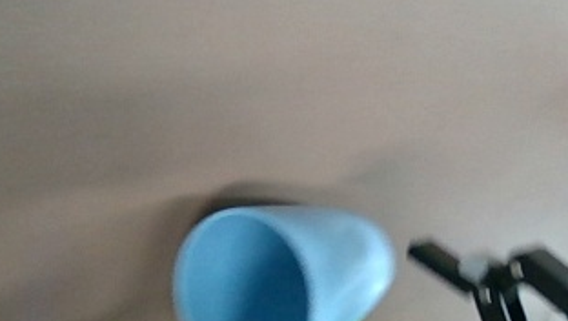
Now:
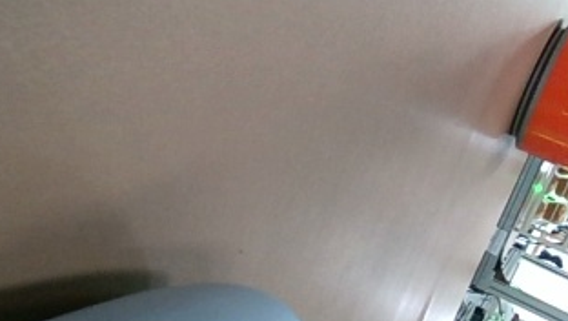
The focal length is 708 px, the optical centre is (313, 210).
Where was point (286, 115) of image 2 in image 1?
[382, 128]
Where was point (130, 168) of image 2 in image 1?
[287, 155]
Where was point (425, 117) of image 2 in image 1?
[516, 128]
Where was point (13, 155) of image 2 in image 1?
[236, 147]
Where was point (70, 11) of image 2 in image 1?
[260, 86]
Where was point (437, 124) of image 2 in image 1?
[533, 133]
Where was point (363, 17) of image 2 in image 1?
[437, 66]
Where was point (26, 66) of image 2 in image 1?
[242, 110]
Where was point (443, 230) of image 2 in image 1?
[565, 224]
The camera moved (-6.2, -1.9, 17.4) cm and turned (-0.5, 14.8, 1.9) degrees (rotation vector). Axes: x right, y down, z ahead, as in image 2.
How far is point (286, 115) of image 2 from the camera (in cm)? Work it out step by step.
Match in image 1: (382, 128)
Lens distortion: small
Without the rotation = (382, 128) rotated by (0.5, -14.8, -1.9) degrees = (195, 122)
Disparity in x = 195 - 286 = -91 px
Pixels from centre = 195 - 313 = -118 px
Depth = (focal length × move right - pixels from centre × move ahead) / disparity = (708 × (-6.2) - (-118) × 17.4) / (-91) = (-4389.6 - (-2053.2)) / (-91) = -2336.4 / (-91) = 25.7 cm
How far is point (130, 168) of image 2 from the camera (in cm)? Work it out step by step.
Match in image 1: (287, 155)
Lens distortion: small
Without the rotation = (287, 155) rotated by (0.5, -14.8, -1.9) degrees = (96, 150)
Disparity in x = 96 - 130 = -34 px
Pixels from centre = 96 - 313 = -217 px
Depth = (focal length × move right - pixels from centre × move ahead) / disparity = (708 × (-6.2) - (-217) × 17.4) / (-34) = (-4389.6 - (-3775.8)) / (-34) = -613.8 / (-34) = 18.1 cm
